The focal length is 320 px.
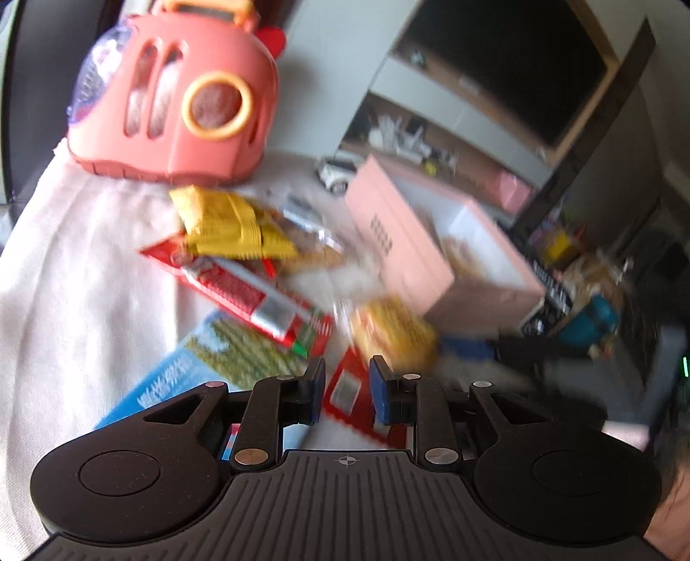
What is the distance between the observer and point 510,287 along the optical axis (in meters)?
0.294

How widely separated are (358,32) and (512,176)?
163.0cm

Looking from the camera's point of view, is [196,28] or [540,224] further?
[540,224]

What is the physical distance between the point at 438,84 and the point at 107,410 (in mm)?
1743

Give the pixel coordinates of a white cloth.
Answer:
[64,280]

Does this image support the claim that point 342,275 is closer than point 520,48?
Yes

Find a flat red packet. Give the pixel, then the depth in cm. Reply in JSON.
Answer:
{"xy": [358, 401], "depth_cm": 19.8}

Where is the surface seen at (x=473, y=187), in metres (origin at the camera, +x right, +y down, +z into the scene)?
(0.942, -0.726, 2.179)

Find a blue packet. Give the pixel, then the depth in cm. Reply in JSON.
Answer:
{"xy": [185, 375], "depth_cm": 14.8}

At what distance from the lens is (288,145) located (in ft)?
4.643

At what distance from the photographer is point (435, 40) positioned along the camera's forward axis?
1.249 metres

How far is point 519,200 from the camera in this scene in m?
2.242

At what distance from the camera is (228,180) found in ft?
0.918

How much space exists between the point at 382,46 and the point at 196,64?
132.7 centimetres

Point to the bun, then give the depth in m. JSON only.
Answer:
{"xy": [392, 332], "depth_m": 0.218}

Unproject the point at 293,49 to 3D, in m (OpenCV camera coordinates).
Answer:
(-0.220, -0.976, 1.065)

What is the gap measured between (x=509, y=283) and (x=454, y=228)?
0.133 m

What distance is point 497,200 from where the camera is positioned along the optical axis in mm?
2306

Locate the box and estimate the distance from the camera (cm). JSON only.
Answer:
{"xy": [401, 241], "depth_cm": 30.1}

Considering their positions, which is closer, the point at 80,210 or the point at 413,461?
the point at 413,461

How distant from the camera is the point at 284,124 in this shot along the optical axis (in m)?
1.327

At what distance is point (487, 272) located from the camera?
0.420 m
